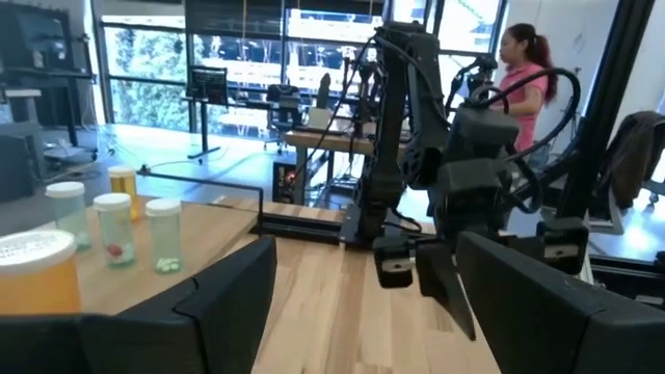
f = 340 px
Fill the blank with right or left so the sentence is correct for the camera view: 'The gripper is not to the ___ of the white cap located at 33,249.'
left
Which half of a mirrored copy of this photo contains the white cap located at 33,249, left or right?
right
